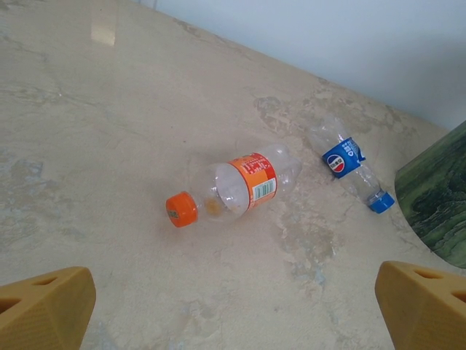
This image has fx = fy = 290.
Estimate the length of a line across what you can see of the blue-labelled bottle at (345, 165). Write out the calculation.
True span ≈ 5.5 cm
Edge pixels: (333, 174), (363, 153)
Span in the image = sqrt((363 - 333)^2 + (174 - 153)^2) = 37 px
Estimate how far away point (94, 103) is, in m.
0.336
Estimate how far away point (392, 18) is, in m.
0.486
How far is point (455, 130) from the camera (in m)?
0.399
